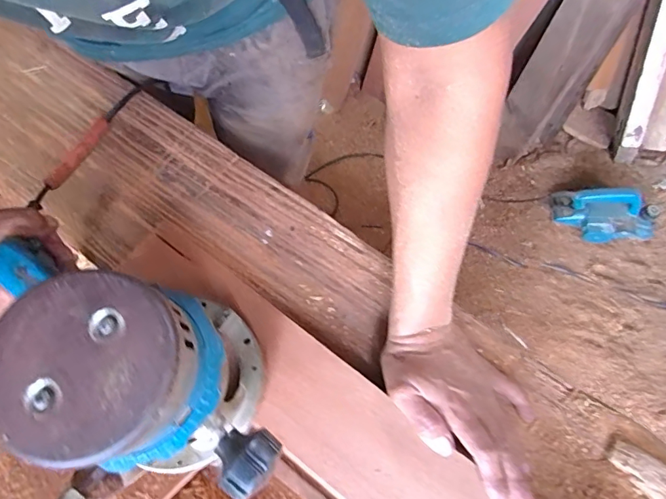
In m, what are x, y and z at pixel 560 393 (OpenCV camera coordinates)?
(0.235, 0.148, 0.475)

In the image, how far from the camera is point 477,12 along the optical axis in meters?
0.253

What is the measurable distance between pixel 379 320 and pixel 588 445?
0.782 ft

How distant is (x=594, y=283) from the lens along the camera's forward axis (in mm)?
1229

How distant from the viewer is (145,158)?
0.546m

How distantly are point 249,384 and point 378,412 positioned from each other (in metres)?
0.122

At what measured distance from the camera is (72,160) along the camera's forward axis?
1.590ft

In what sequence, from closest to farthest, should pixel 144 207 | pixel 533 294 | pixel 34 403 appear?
1. pixel 34 403
2. pixel 144 207
3. pixel 533 294

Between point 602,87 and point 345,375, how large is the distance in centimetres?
131.6

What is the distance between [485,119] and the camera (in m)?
0.311

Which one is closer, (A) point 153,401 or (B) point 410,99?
(A) point 153,401

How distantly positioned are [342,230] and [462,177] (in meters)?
0.207

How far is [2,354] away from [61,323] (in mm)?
32

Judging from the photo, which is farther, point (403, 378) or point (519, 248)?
point (519, 248)

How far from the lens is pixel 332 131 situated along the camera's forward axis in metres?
1.430

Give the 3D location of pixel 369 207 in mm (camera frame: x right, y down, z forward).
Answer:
(107, -123, 1350)

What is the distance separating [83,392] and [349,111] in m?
1.350

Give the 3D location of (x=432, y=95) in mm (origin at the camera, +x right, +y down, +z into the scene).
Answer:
(67, -104, 309)

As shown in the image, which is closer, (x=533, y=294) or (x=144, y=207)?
(x=144, y=207)

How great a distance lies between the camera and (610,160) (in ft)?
4.415

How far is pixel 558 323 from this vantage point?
1.168 m

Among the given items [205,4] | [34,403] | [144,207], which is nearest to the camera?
[34,403]

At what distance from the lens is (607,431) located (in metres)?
0.459
